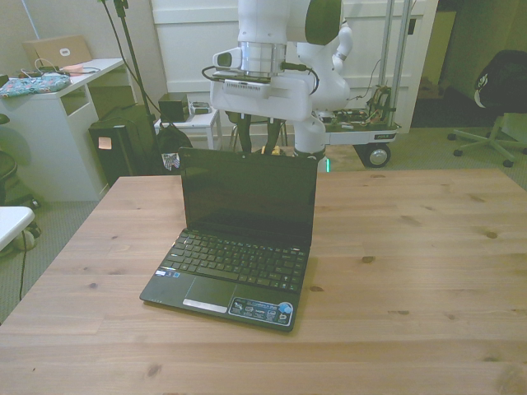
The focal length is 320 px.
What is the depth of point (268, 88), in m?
0.576
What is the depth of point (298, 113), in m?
0.570
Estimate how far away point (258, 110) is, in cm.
59.8
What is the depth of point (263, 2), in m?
0.500
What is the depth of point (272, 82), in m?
0.567
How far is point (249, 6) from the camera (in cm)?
50.8
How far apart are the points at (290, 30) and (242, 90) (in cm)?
13.9
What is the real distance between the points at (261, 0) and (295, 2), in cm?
9.4
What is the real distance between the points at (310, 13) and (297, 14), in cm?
2.2
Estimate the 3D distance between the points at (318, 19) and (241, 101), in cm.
19.4
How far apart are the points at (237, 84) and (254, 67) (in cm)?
6.3
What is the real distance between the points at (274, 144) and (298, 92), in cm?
11.5
